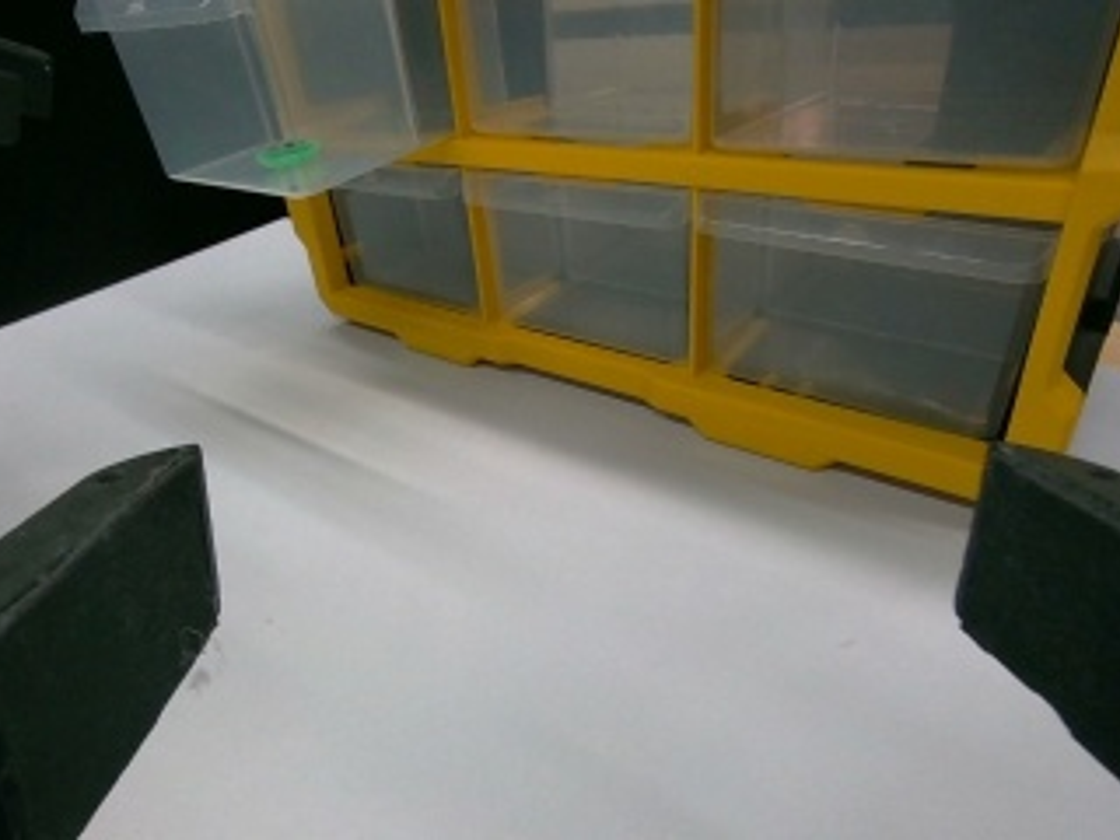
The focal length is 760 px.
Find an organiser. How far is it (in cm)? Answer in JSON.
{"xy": [288, 89], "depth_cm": 30.1}
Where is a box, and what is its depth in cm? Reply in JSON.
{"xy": [876, 306], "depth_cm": 27.5}
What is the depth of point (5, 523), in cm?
33.8
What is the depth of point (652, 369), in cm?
34.2
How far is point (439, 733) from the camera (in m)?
0.222
